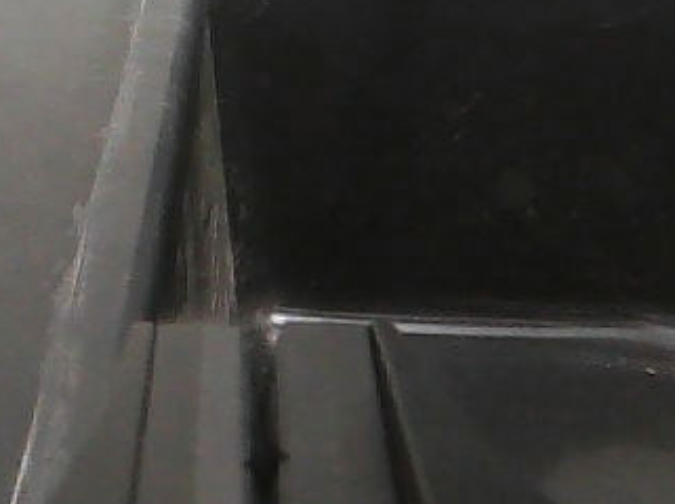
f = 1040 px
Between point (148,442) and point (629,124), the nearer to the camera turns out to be point (148,442).
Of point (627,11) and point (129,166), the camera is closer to point (129,166).
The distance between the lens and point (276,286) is 670 millimeters.
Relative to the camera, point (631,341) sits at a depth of 679 millimeters.
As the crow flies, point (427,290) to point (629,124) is 164 millimeters.
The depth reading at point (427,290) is 677 millimeters.
